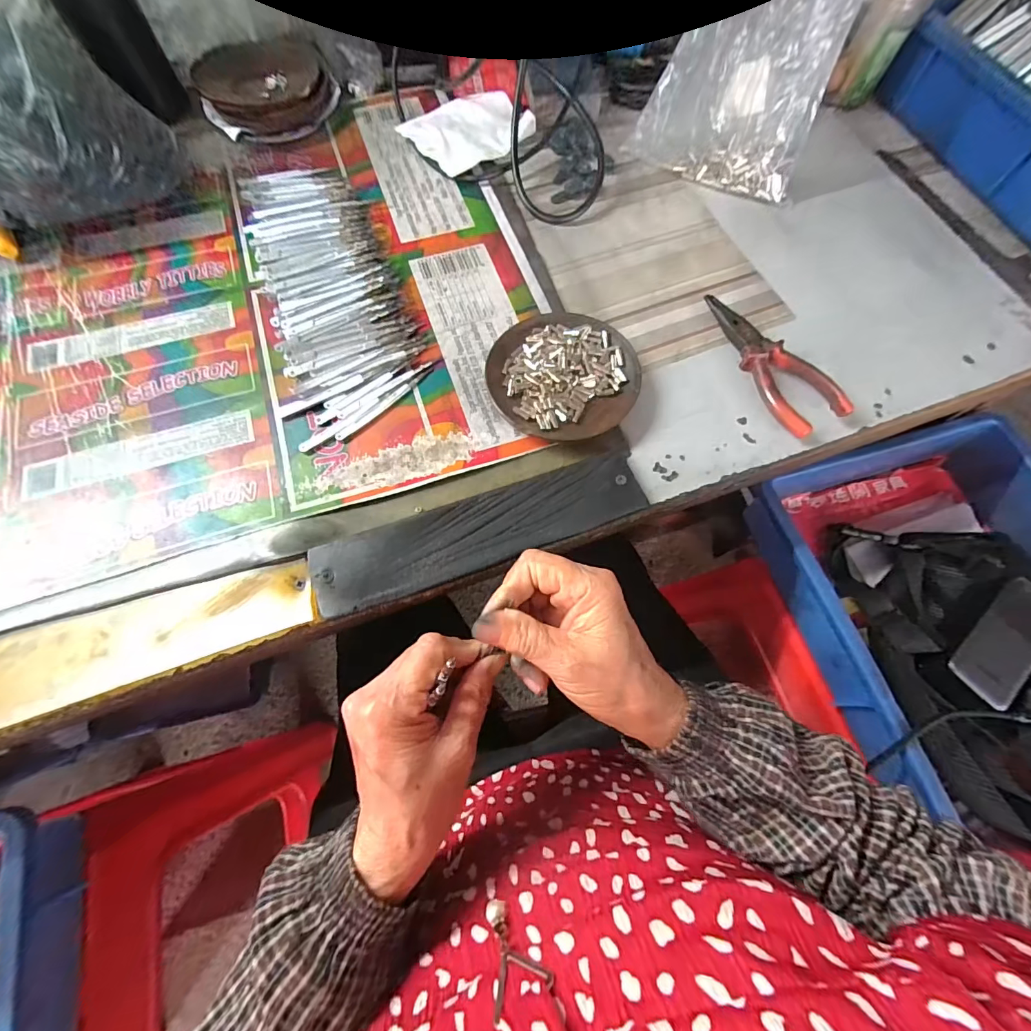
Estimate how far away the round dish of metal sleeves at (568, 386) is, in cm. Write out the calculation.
Edges: (484, 376), (641, 376)
Physical span ≈ 12.3 cm
Apparent span = 641 - 484 = 157 px
Focal length ≈ 450 px
Distance = focal length × physical span / apparent span = 450 × 12.3 / 157 = 35.3 cm
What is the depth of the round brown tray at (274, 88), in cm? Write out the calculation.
Edges: (192, 88), (339, 88)
Physical span ≈ 14.5 cm
Apparent span = 339 - 192 = 147 px
Distance = focal length × physical span / apparent span = 450 × 14.5 / 147 = 44.4 cm
